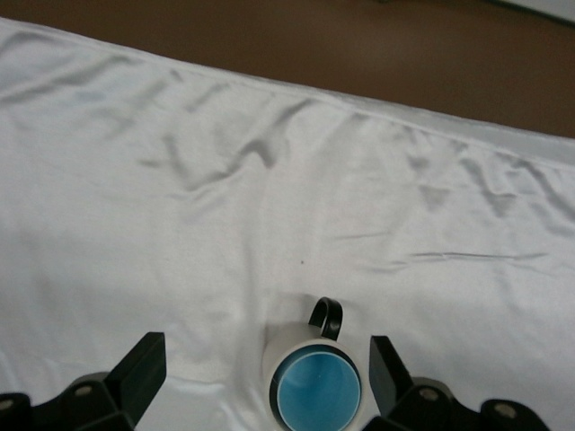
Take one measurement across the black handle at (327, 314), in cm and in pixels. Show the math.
Physical size ≈ 3.4 cm
Opposite edges: (321, 333), (333, 299)
Apparent size = sqrt((333 - 321)^2 + (333 - 299)^2) = 36 px
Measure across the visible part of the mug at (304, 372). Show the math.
Physical size ≈ 8.1 cm
Opposite edges: (265, 385), (352, 358)
Apparent size = sqrt((352 - 265)^2 + (385 - 358)^2) = 91 px
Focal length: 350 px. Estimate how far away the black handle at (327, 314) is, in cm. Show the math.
Depth = focal length * physical size / apparent size = 350 * 3.4 / 36 = 33.1 cm
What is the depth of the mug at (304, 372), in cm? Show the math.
Depth = focal length * physical size / apparent size = 350 * 8.1 / 91 = 31.2 cm
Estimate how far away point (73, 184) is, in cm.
37.1
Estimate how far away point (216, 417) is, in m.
0.38
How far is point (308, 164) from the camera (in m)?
0.41
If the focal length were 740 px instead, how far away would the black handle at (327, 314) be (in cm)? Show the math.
Depth = focal length * physical size / apparent size = 740 * 3.4 / 36 = 69.9 cm
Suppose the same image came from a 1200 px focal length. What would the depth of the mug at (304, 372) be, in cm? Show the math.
Depth = focal length * physical size / apparent size = 1200 * 8.1 / 91 = 106.8 cm
